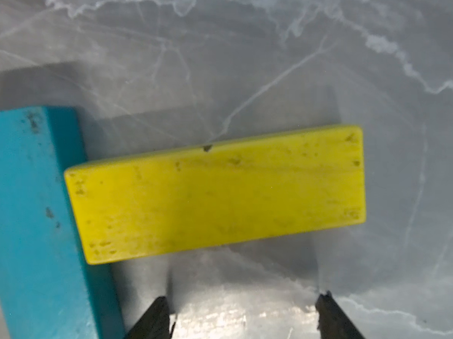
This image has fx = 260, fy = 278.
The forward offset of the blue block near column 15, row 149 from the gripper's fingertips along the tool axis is 0.006 meters.
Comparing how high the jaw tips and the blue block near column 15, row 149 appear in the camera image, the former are lower.
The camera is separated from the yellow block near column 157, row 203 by 0.079 meters.
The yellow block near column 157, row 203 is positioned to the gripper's left.
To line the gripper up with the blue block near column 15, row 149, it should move 0.068 meters left and 0.058 meters up.
